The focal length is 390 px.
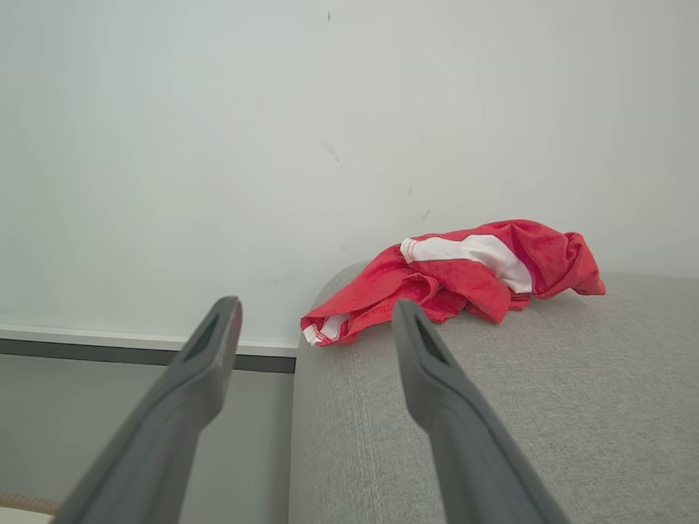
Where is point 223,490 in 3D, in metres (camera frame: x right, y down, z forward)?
(-0.183, 0.331, 0.517)

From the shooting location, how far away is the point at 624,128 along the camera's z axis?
22.93 inches

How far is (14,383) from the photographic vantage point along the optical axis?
1.987 ft

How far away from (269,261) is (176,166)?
20.0cm

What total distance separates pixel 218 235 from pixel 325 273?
18.5 centimetres

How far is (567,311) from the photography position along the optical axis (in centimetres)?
37.1

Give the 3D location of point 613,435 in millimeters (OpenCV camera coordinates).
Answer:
(171, 112, 247)

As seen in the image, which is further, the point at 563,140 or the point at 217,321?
the point at 563,140

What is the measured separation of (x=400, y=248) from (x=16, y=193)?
1.904ft

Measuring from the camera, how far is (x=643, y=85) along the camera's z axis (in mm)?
555

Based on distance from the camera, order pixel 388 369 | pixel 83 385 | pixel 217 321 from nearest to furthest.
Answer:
pixel 217 321 < pixel 388 369 < pixel 83 385

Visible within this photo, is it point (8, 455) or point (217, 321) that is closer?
point (217, 321)

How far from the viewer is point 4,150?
505 millimetres

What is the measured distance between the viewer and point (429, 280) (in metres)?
0.323

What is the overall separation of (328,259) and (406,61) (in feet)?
1.000

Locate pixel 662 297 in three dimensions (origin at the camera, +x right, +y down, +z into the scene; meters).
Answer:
(0.332, 0.038, 0.416)

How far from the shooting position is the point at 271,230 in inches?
23.76

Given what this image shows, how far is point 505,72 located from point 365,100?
190 mm

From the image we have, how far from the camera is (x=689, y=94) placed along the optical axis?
22.30 inches

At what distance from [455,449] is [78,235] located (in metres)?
0.685

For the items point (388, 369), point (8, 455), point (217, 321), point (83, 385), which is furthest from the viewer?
point (83, 385)

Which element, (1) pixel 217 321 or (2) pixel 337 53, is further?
(2) pixel 337 53

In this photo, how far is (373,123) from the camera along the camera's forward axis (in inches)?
21.50
